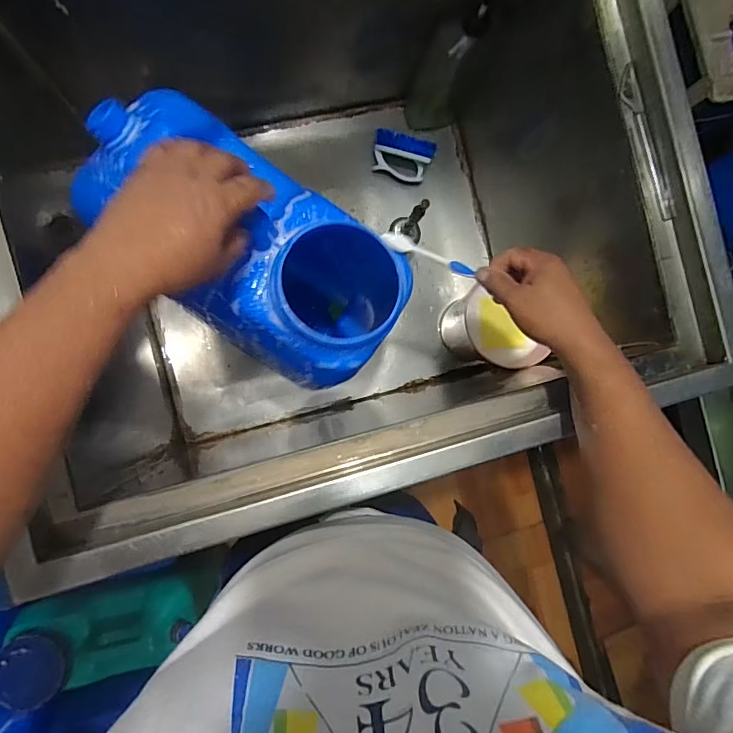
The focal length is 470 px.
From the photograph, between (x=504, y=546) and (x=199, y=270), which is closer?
(x=199, y=270)

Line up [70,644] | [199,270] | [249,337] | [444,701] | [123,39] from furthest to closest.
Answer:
[70,644] > [123,39] > [249,337] > [199,270] > [444,701]

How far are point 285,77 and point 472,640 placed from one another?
3.128 feet

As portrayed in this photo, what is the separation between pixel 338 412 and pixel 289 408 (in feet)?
0.295

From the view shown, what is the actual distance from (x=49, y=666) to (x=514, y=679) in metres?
0.999

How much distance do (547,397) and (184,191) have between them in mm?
383

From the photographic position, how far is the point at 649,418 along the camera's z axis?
0.359 metres

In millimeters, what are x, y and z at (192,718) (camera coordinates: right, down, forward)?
(-81, 164, 216)

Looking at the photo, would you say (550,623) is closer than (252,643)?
No

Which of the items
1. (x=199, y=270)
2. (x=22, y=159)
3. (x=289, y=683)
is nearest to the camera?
(x=289, y=683)

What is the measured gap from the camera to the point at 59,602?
0.894m

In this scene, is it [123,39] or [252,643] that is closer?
[252,643]

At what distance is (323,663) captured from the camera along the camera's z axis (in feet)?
0.880

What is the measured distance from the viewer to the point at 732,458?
764 millimetres

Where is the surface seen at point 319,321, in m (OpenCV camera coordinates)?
(-0.082, -0.079, 0.810)

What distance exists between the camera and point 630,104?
1.645 ft

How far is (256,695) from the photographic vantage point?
0.238 meters

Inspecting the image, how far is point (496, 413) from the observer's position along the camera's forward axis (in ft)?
1.552

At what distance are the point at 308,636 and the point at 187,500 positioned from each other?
0.655 ft

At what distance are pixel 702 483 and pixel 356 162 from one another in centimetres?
74.6

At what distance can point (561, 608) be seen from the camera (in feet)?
4.568

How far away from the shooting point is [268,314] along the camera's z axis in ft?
1.420

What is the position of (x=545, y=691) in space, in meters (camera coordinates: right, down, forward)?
(0.088, 0.159, 0.228)
